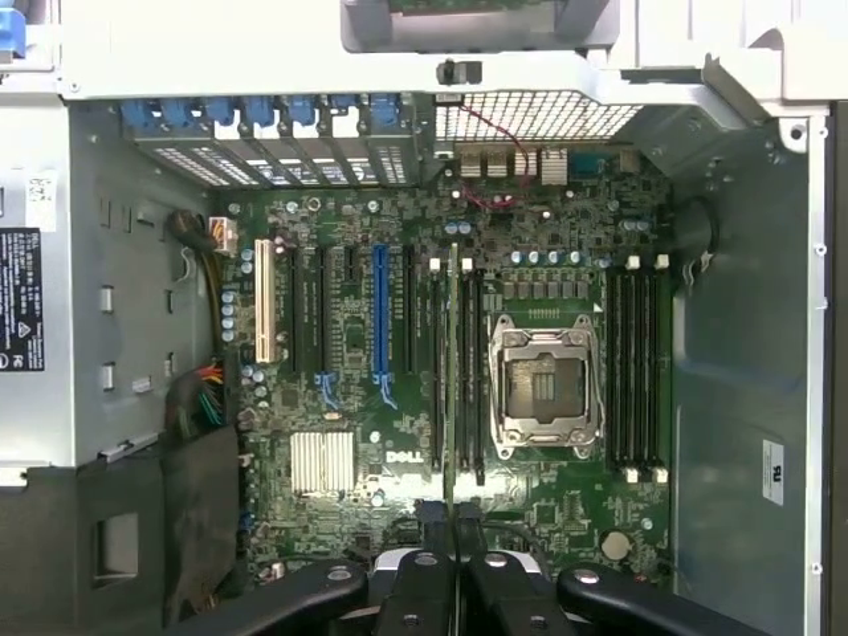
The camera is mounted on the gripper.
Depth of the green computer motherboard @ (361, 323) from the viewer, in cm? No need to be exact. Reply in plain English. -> It's roughly 38 cm from the lens.
